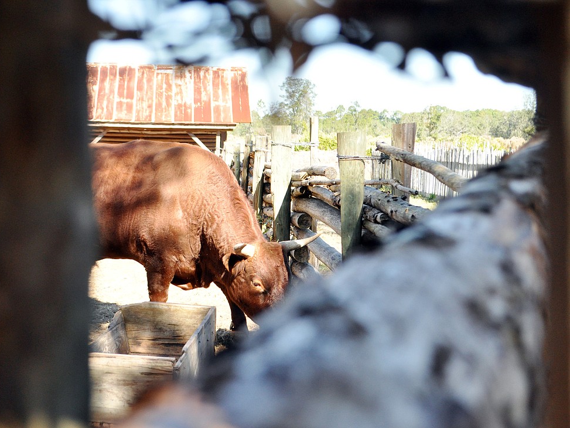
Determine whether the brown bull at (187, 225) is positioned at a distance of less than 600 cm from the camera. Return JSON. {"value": true}
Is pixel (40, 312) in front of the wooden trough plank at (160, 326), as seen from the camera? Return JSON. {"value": true}
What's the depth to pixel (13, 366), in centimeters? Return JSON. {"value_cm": 148.8}
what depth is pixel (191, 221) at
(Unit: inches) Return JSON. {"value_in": 176.5}
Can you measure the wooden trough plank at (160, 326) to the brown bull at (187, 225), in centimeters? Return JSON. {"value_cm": 78.0}
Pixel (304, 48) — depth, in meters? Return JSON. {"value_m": 1.618}
